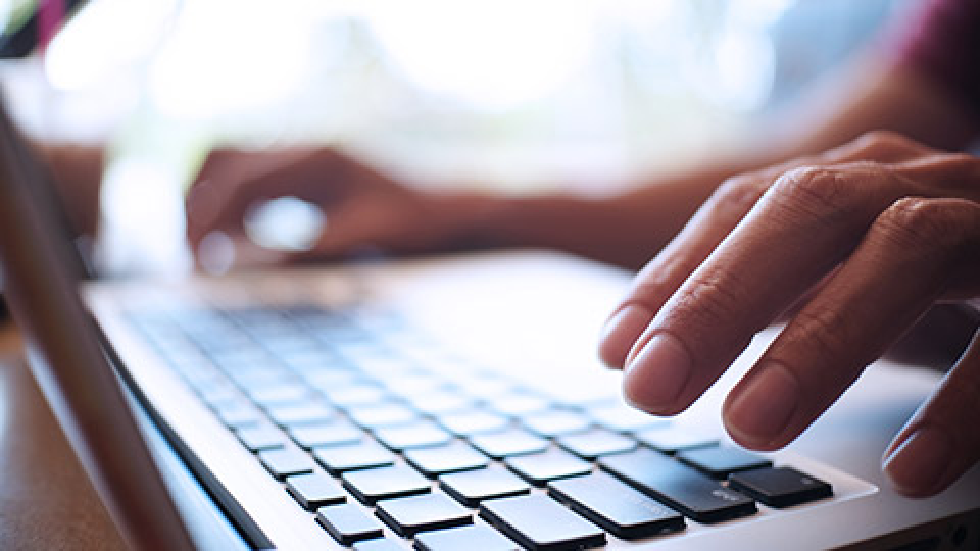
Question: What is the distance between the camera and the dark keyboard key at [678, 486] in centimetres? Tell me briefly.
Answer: Its depth is about 27.3 cm.

